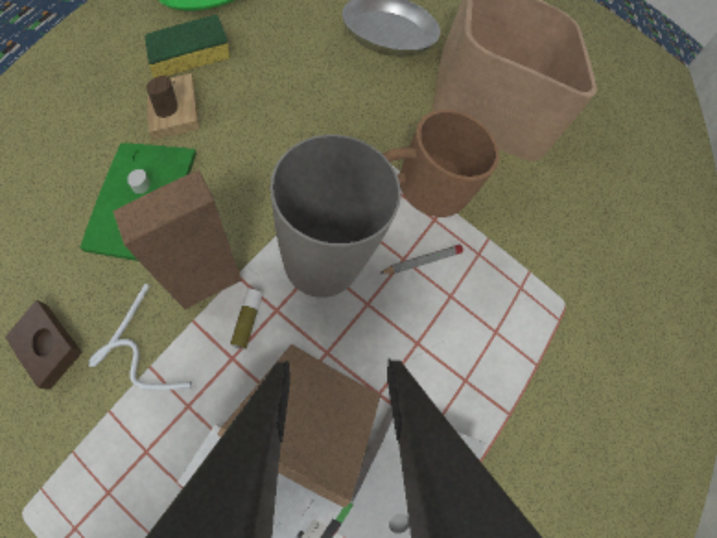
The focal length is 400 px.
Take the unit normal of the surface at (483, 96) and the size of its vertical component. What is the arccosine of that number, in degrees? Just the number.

90

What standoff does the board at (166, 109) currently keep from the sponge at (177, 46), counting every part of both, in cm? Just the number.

1.9

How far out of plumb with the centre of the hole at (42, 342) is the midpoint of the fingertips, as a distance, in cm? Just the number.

24.3

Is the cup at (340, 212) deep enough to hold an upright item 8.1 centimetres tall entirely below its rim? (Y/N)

Y

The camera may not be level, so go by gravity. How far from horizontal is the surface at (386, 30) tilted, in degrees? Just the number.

0

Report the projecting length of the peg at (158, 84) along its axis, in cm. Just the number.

3.8

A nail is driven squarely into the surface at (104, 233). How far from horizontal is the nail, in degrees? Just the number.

90

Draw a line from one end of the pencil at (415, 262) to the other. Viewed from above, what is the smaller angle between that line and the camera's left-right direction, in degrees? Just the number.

20

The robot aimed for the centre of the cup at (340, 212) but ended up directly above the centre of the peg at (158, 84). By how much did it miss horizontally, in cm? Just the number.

24.3

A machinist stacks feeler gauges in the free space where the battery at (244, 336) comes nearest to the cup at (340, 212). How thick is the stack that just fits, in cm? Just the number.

2.7

